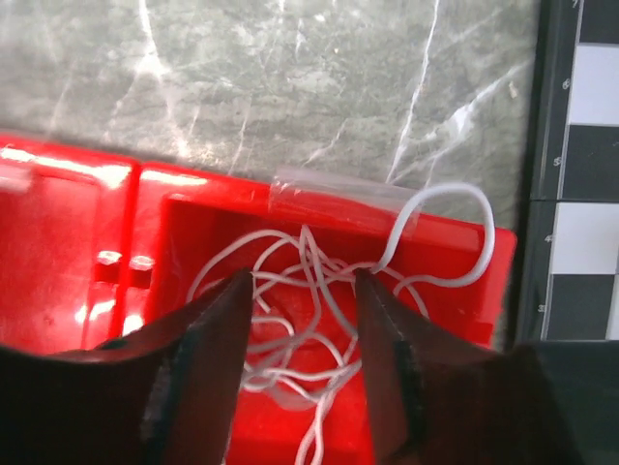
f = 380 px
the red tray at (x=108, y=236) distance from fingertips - 7.0cm.
